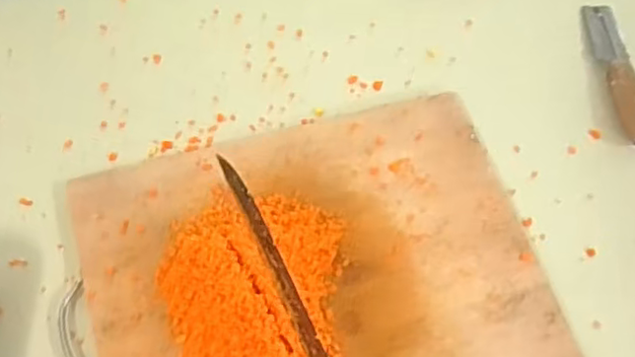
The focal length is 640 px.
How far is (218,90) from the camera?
2.084ft

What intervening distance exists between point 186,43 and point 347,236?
26.2cm

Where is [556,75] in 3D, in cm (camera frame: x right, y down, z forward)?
(22.8, -9.9, 70.0)

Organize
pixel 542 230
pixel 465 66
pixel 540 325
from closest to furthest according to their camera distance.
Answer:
1. pixel 540 325
2. pixel 542 230
3. pixel 465 66

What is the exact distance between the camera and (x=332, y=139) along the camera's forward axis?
1.986 feet

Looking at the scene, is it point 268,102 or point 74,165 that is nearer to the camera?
point 74,165

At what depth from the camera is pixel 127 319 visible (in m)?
0.505

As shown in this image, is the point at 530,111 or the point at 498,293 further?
the point at 530,111

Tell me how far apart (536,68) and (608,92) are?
0.221 feet

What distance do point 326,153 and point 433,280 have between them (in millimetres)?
144

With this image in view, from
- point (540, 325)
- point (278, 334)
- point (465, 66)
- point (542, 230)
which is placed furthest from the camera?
point (465, 66)

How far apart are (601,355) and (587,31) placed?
0.331 m

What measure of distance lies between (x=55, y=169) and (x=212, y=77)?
0.591ft

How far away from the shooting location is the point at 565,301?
0.598m

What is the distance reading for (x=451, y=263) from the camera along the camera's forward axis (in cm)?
57.2

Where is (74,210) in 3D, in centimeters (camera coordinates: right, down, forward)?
(-21.5, 2.8, 53.9)

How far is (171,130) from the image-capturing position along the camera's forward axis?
60.6 cm

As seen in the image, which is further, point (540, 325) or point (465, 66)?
point (465, 66)

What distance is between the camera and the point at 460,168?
616mm

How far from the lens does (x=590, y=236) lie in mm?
621

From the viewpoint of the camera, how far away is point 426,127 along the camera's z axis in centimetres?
62.9

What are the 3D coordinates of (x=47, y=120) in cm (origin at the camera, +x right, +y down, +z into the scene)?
(-26.0, -5.7, 58.7)

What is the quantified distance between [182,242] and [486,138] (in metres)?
0.311
